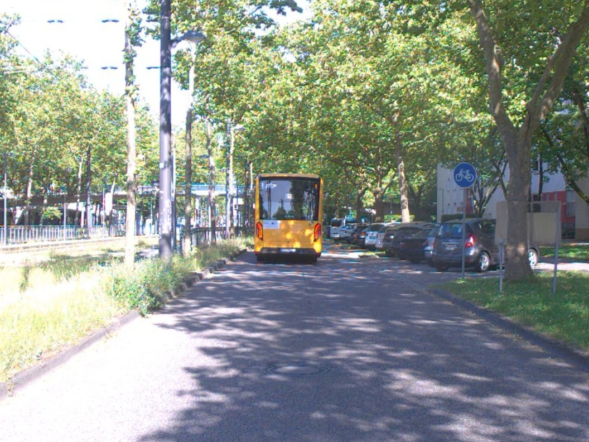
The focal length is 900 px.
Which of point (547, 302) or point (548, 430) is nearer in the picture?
point (548, 430)

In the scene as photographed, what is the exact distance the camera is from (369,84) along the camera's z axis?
134ft

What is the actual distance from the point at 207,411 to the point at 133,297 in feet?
23.8

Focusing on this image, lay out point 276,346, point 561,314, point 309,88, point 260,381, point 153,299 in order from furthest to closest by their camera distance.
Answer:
point 309,88 → point 153,299 → point 561,314 → point 276,346 → point 260,381

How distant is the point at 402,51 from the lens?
3837 cm

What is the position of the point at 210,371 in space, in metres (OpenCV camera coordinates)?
(-0.84, 1.44, 9.10)

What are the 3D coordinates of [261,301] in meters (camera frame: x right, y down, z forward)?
(-0.62, 1.43, 16.90)

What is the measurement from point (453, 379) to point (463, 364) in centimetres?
90

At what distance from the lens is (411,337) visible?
38.7 feet

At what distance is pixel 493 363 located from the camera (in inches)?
381

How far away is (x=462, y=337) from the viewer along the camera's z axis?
38.6 ft

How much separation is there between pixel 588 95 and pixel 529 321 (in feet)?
127

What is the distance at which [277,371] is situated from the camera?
9.14 meters

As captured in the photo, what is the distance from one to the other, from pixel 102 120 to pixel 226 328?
5516 cm

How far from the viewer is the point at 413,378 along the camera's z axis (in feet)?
28.9

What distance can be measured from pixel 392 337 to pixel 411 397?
3.94 metres

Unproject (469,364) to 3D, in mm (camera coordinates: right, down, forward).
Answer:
(1863, 1454, 9540)

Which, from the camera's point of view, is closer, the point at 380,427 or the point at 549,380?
the point at 380,427

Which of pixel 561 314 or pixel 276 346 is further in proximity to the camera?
pixel 561 314

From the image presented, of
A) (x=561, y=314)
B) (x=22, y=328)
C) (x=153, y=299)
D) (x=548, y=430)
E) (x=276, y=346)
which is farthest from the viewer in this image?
(x=153, y=299)

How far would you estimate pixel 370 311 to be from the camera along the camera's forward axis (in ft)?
49.6

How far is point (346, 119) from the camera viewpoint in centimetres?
5341

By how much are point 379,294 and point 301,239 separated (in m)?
14.6
